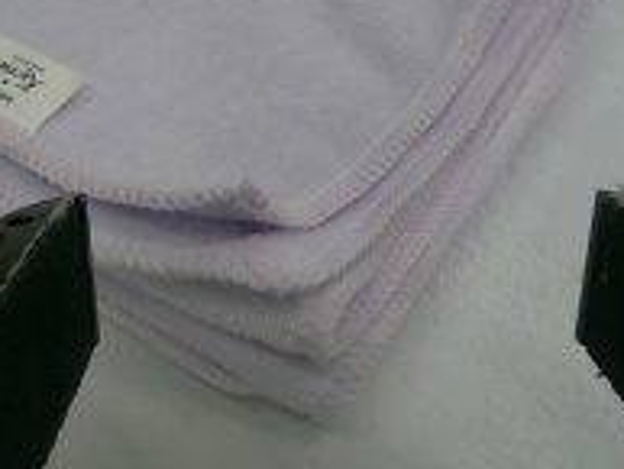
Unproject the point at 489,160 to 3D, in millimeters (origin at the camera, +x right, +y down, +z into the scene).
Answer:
(45, -19, 182)

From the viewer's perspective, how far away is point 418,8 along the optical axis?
0.584 feet

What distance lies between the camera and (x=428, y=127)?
15.7 centimetres

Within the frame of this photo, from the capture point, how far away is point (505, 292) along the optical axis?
16.5 centimetres

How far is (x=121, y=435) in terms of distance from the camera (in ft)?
0.46

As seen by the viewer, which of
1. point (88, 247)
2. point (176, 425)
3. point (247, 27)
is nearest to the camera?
point (88, 247)

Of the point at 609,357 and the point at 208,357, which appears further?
the point at 208,357

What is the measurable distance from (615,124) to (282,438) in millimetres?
130

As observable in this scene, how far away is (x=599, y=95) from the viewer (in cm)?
20.9

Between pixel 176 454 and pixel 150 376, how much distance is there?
0.060 feet

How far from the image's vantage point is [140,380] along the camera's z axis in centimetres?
14.7

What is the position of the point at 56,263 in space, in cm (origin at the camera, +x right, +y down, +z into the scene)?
(-3.1, 0.3, 8.3)

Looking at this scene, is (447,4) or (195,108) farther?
(447,4)

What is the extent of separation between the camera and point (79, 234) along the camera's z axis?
0.09 metres

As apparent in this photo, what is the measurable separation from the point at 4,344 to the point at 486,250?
0.411 feet

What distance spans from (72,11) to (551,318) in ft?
0.44

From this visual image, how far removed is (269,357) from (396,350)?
3.1 centimetres

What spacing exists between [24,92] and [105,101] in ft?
0.06

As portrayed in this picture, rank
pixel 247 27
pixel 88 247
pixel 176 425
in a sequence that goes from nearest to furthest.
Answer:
pixel 88 247 < pixel 176 425 < pixel 247 27

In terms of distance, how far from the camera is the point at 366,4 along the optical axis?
0.18 m

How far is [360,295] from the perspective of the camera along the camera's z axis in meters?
0.14

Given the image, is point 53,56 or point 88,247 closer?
point 88,247

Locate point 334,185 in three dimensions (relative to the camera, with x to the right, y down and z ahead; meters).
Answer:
(0.004, -0.009, 0.136)
